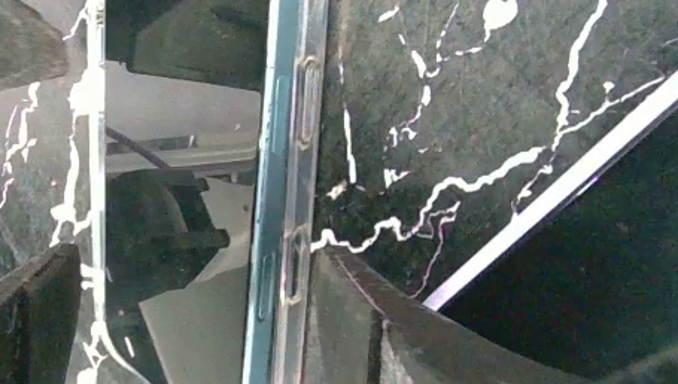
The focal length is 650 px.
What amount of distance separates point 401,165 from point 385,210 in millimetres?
12

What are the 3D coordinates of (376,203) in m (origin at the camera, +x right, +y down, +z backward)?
(0.008, 0.003, -0.155)

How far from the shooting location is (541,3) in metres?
0.129

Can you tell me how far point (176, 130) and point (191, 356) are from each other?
61 millimetres

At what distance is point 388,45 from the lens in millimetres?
146

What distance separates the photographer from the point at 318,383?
6.78 inches

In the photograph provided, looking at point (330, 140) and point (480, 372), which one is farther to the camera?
point (330, 140)

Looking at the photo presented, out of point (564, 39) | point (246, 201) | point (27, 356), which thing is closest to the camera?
point (27, 356)

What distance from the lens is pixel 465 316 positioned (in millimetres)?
138

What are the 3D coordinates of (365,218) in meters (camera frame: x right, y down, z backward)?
(0.006, 0.006, -0.157)

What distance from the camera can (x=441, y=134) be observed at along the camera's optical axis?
144 mm

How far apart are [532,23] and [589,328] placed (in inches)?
2.28

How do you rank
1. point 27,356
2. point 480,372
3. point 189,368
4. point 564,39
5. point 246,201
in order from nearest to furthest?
point 480,372 < point 27,356 < point 564,39 < point 246,201 < point 189,368

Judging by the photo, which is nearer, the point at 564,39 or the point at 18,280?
the point at 18,280

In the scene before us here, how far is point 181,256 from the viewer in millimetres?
167

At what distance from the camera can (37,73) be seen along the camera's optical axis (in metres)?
0.167

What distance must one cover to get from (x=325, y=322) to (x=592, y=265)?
0.051 m

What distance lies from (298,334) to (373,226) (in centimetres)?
3.3

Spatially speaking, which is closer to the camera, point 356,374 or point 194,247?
point 356,374

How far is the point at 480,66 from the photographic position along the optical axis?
137mm

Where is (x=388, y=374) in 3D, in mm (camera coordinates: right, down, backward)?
(6, 25, -89)

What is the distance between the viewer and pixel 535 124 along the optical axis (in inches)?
5.28

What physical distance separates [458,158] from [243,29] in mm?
55
